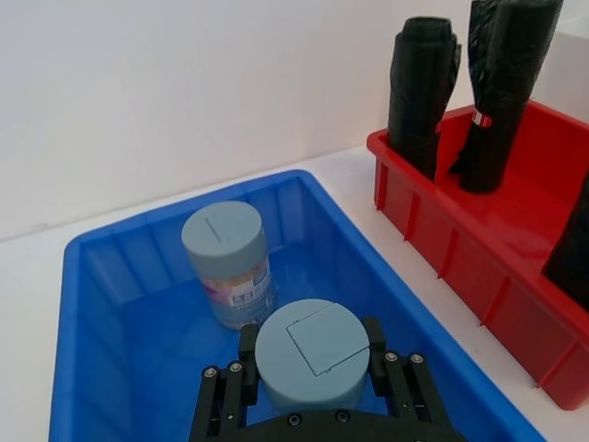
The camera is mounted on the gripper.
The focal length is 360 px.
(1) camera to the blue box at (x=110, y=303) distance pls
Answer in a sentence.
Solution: Relative to the camera, the blue box at (x=110, y=303) sits at a depth of 10.1 in.
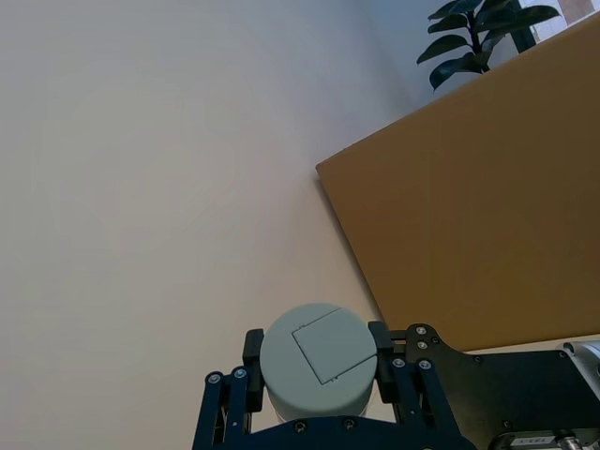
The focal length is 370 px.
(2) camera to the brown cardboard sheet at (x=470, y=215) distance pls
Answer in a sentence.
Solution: Relative to the camera, the brown cardboard sheet at (x=470, y=215) sits at a depth of 28.8 in.
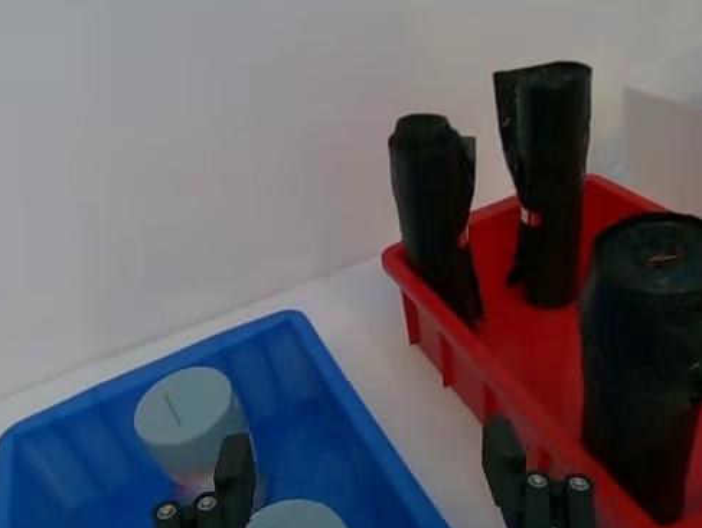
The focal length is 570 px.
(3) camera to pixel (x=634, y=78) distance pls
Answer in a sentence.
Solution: Relative to the camera, pixel (x=634, y=78) sits at a depth of 17.7 in.
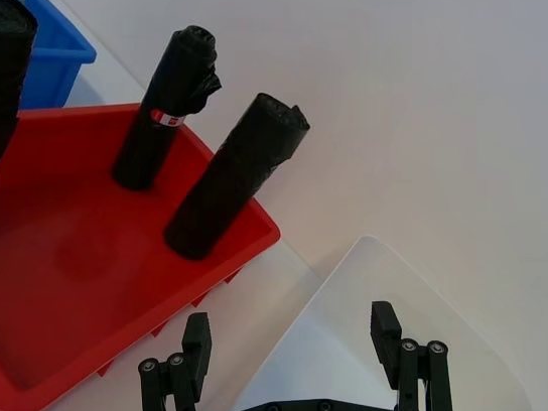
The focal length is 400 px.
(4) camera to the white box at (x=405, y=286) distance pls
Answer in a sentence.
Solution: Relative to the camera, the white box at (x=405, y=286) sits at a depth of 14.3 in.
